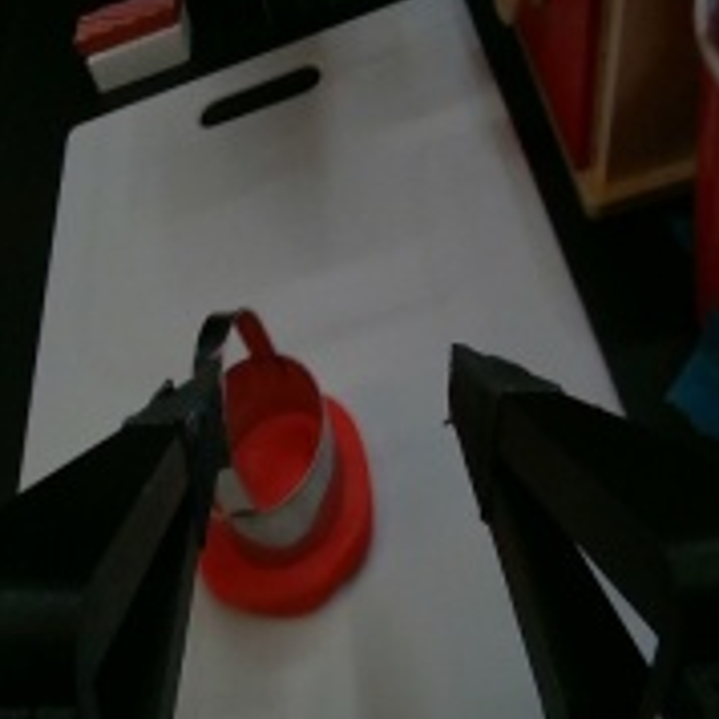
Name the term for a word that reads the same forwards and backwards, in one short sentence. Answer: Such a word is called a palindrome.
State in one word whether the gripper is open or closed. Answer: Open
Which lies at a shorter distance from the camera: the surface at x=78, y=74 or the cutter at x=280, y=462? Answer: The cutter at x=280, y=462
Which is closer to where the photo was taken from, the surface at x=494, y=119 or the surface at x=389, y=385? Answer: The surface at x=389, y=385
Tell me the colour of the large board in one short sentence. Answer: The large board is white.
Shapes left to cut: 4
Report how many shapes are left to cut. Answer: 4 shapes
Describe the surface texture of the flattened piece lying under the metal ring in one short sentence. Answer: It looks smooth, with no obvious pattern on it.
